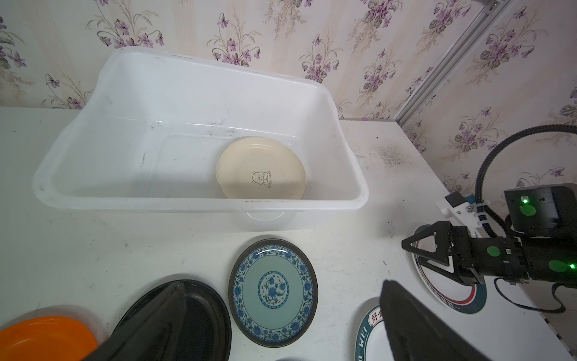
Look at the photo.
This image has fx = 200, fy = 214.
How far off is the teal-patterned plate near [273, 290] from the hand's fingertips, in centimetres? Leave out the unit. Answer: 28.0
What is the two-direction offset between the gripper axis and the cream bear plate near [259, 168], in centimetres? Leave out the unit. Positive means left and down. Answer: (+5.7, +9.9)
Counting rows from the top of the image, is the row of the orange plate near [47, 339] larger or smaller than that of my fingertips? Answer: larger
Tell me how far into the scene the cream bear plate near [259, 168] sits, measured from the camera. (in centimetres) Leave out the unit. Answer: 45.4
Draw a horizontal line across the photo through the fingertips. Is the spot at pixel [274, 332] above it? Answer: no
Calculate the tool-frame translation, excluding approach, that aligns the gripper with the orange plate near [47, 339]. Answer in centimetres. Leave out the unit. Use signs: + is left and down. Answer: (+28.4, +18.1)
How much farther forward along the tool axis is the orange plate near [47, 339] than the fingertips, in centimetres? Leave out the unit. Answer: 7.1
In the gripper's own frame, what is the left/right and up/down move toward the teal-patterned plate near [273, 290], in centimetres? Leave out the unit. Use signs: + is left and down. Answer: (+1.9, +22.6)
